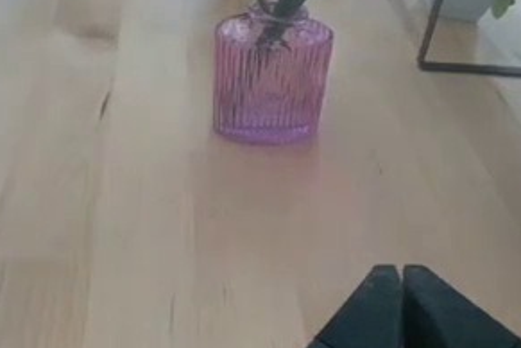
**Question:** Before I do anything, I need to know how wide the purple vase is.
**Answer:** 0.061 m

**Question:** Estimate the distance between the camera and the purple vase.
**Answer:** 0.311 m

